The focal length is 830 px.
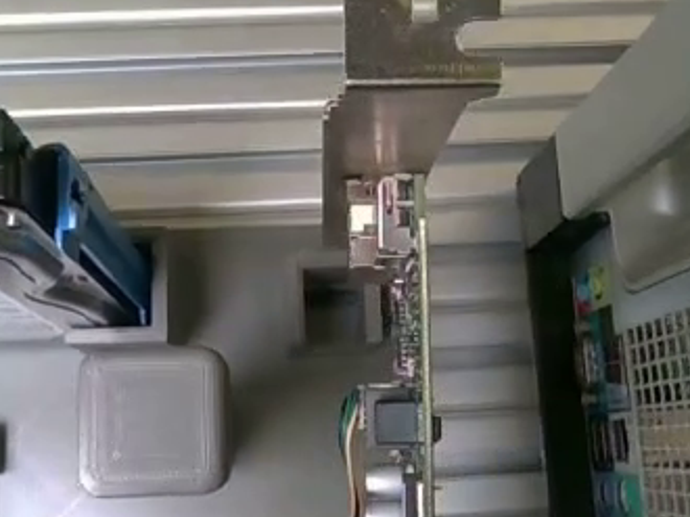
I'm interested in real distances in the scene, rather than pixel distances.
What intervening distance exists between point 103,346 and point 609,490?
17.5 cm

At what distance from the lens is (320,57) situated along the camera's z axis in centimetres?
33.6

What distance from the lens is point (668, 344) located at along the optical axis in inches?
9.11

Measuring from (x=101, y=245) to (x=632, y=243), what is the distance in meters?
0.158

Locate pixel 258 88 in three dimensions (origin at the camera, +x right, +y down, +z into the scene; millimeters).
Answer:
(-35, -67, 331)

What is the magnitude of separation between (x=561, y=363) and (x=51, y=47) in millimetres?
231

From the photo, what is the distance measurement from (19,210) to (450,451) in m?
0.196

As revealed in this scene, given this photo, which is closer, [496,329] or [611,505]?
[611,505]

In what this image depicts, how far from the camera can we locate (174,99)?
0.328 m

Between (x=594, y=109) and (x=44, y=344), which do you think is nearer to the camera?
(x=594, y=109)

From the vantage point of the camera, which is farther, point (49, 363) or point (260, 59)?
point (260, 59)

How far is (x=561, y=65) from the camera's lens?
342mm

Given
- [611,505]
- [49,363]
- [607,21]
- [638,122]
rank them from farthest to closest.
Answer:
[607,21] → [49,363] → [611,505] → [638,122]

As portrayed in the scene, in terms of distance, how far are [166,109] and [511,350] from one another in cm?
16.4

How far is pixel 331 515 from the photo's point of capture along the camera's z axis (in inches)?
11.44

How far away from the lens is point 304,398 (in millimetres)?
299

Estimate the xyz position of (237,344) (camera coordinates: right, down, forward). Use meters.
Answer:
(-0.040, 0.032, 0.302)

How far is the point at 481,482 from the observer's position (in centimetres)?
30.3

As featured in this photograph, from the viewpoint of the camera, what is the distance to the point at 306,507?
0.290 m

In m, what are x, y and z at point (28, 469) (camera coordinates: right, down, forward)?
(-0.113, 0.075, 0.284)

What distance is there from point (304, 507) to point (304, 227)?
104 millimetres

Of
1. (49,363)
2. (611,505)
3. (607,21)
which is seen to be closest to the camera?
(611,505)

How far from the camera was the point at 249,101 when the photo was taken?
0.330 m
